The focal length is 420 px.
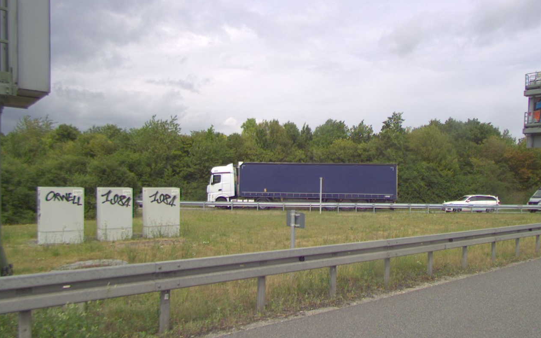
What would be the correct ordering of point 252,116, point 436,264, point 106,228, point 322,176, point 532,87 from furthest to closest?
point 252,116 > point 532,87 > point 322,176 > point 106,228 > point 436,264

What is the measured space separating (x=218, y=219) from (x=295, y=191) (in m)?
13.2

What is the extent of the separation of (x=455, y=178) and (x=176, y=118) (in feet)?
110

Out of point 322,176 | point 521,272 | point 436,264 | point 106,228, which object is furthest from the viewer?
point 322,176

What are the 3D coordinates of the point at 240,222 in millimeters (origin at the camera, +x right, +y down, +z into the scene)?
(-1545, 2676, 22109)

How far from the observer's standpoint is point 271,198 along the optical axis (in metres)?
36.9

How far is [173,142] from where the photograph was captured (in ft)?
169

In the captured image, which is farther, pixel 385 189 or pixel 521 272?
pixel 385 189

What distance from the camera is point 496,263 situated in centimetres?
893

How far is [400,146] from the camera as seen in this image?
45.9 metres

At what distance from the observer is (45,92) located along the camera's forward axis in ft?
17.2

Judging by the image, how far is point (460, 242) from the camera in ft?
27.4

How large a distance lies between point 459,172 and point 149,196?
37.6 metres

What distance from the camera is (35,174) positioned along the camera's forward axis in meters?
24.5

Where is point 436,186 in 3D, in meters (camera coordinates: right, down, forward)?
(17.08, 1.70, 42.74)

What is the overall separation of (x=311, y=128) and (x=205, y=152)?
25639mm

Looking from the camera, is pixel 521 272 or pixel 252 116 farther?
pixel 252 116

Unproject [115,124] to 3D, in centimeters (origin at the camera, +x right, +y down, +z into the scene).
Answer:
(-2910, -793, 8177)

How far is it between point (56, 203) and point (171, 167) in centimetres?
3461

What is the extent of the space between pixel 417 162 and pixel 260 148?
658 inches

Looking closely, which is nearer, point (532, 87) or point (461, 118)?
point (532, 87)

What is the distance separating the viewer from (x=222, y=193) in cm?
3696

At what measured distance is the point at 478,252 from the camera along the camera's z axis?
1011 centimetres
